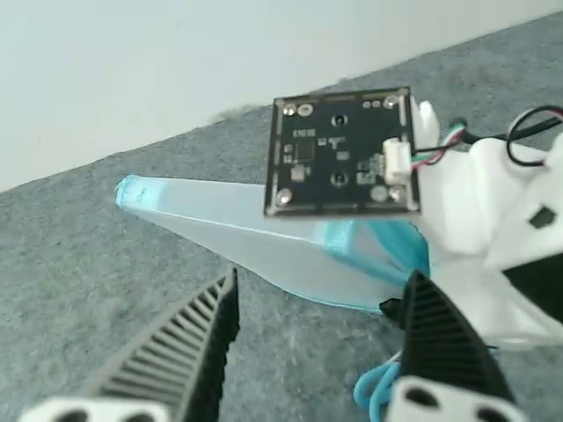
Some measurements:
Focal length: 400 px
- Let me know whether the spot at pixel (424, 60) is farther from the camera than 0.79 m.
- No
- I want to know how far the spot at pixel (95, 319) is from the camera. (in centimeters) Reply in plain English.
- The range from the camera to the spot at pixel (95, 319) is 32.5 cm.
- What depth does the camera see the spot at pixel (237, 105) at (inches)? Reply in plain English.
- The spot at pixel (237, 105) appears at a camera distance of 19.3 in.
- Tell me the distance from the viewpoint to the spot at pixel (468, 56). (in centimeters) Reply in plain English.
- The distance from the camera to the spot at pixel (468, 56) is 49.7 cm.
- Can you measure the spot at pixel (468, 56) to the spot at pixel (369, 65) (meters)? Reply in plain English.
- Measured in 3D, the distance from the spot at pixel (468, 56) to the spot at pixel (369, 65) is 0.122 m.
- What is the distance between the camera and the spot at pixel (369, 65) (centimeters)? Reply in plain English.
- The distance from the camera to the spot at pixel (369, 65) is 50.7 cm.
